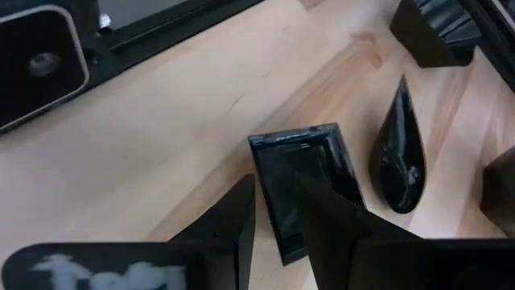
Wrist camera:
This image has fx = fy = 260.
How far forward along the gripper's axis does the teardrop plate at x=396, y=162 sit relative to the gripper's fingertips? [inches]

2.5 inches

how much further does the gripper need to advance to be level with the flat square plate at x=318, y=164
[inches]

1.8 inches

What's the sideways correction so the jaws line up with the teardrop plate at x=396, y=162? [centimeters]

8.3 centimeters to the right

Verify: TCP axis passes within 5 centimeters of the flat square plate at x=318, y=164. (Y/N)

Y

